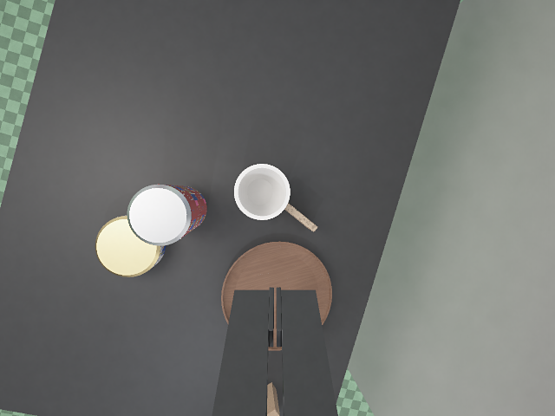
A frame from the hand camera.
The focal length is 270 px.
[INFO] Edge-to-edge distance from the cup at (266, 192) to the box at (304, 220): 0.5 centimetres
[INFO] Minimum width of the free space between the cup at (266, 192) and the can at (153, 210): 4.6 centimetres
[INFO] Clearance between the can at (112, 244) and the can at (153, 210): 1.0 centimetres
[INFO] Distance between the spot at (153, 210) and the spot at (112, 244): 13.1 centimetres
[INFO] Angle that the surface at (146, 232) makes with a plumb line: 90°
